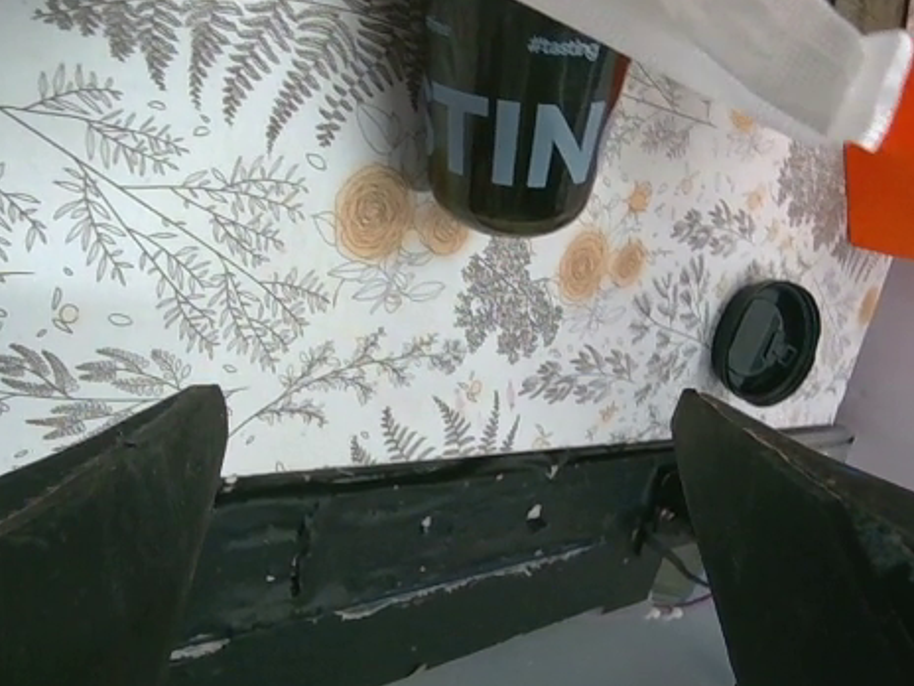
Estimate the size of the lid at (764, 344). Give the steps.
True span: about 9.0 cm
Edge pixels: (750, 403), (780, 283)
Span in pixels = sqrt((780 - 750)^2 + (403 - 283)^2) = 124 px
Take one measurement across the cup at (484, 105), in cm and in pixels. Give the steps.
True span: about 6.8 cm
Edge pixels: (422, 87), (601, 139)
Span in pixels = sqrt((601 - 422)^2 + (139 - 87)^2) = 186 px
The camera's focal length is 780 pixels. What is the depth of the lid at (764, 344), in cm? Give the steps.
Depth = focal length * true span / span in pixels = 780 * 9.0 / 124 = 56.6 cm
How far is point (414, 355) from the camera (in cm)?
35.4
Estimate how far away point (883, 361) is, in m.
0.80
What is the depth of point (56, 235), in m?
0.23
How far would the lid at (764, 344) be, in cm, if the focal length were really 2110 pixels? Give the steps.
Depth = focal length * true span / span in pixels = 2110 * 9.0 / 124 = 153.1 cm
